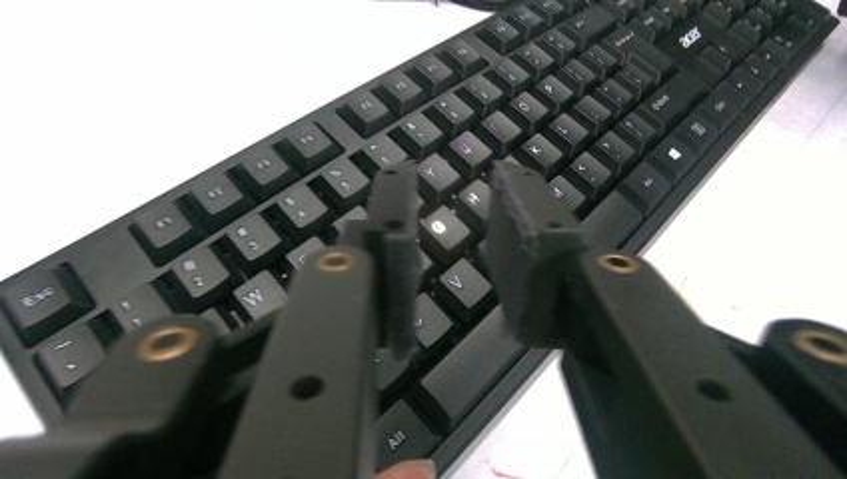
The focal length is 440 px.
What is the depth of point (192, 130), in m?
0.182
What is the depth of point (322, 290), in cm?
7.1
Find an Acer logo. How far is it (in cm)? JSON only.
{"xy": [686, 40], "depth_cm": 23.4}
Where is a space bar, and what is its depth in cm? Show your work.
Location: (474, 364)
Endpoints: (451, 350), (490, 388)
Size in pixels = √((490 - 451)² + (388 - 350)²) = 54 px
Actual size ≈ 1.6 cm
Depth = focal length × actual size / size in pixels = 440 × 1.6 / 54 = 13.0 cm
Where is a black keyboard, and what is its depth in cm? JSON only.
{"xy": [610, 92], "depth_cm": 19.7}
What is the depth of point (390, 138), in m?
0.173
